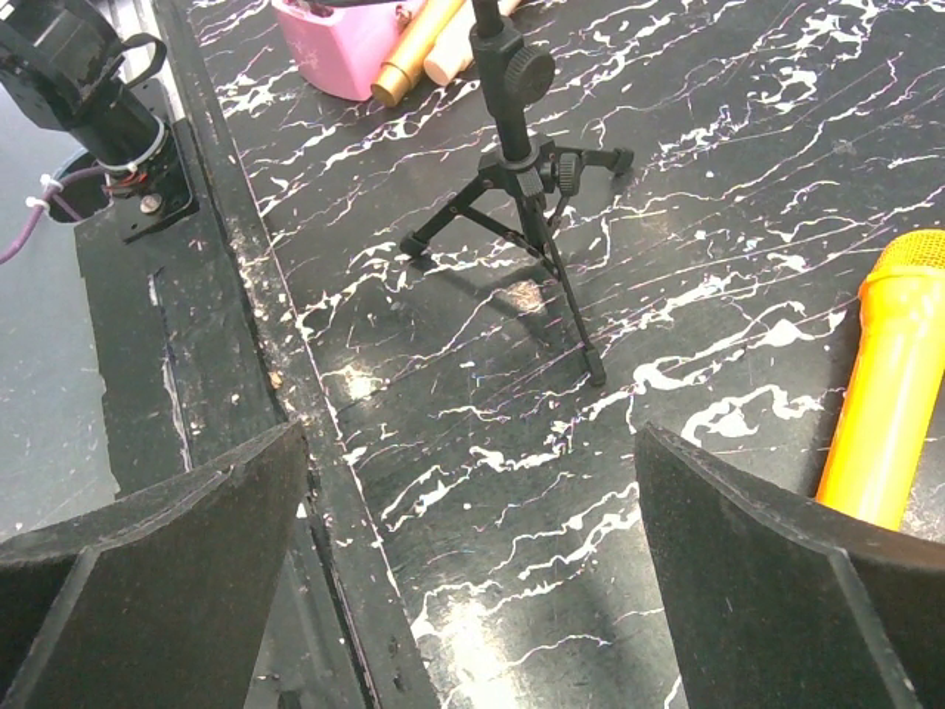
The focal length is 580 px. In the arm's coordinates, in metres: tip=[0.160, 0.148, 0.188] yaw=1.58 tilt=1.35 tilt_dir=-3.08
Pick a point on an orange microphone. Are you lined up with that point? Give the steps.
Orange microphone: at (901, 361)
Going straight down, the gripper lands at: (543, 551)
Gap right in the image: about 0.175 m
Gap up in the image: about 0.070 m
Image right, in the arm's axes = (cos(yaw), sin(yaw)) = (cos(1.58), sin(1.58)) = (-0.009, 1.000)
Image up, in the arm's axes = (-sin(yaw), cos(yaw)) = (-1.000, -0.009)
Move = gap right * image right + gap up * image up = 0.175 * (-0.009, 1.000) + 0.070 * (-1.000, -0.009) = (-0.072, 0.174) m
Target = tip + move = (0.160, 0.148) + (-0.072, 0.174) = (0.088, 0.322) m
Length of the move = sqrt((-0.072)^2 + 0.174^2) = 0.188 m
Lined up (within 0.02 m)? 0.188 >= 0.02, so no
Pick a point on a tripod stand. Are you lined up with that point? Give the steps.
Tripod stand: at (529, 169)
Going straight down, the gripper lands at: (543, 551)
Gap right in the image: about 0.013 m (measured in the arm's xy plane; from this camera angle, the point appears left of the landing spot)
Gap up in the image: about 0.163 m
Image right, in the arm's axes = (cos(yaw), sin(yaw)) = (cos(1.58), sin(1.58)) = (-0.009, 1.000)
Image up, in the arm's axes = (-sin(yaw), cos(yaw)) = (-1.000, -0.009)
Move = gap right * image right + gap up * image up = 0.013 * (-0.009, 1.000) + 0.163 * (-1.000, -0.009) = (-0.163, 0.012) m
Target = tip + move = (0.160, 0.148) + (-0.163, 0.012) = (-0.003, 0.160) m
Length of the move = sqrt((-0.163)^2 + 0.012^2) = 0.163 m
Lined up (within 0.02 m)? 0.163 >= 0.02, so no
